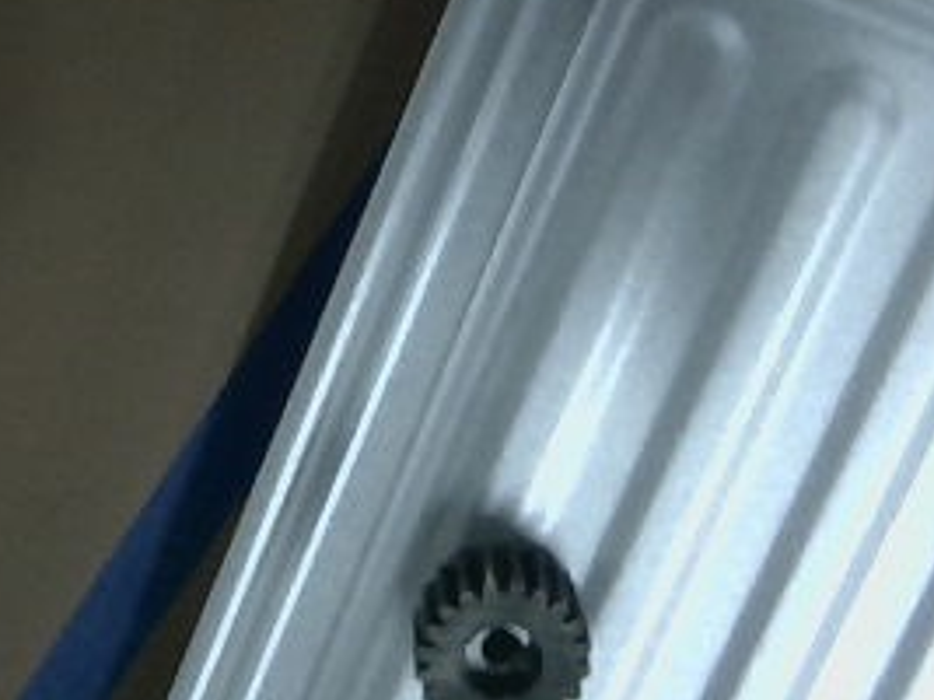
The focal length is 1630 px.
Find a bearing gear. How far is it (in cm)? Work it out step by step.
Location: (498, 610)
Edge pixels: (414, 640), (589, 640)
Apparent size = 589 - 414 = 175 px
Actual size: about 2.1 cm
Distance from the camera = focal length * actual size / apparent size = 1630 * 2.1 / 175 = 19.6 cm
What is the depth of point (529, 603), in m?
0.192
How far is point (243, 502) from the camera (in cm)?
20.8
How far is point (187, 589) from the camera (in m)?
0.210
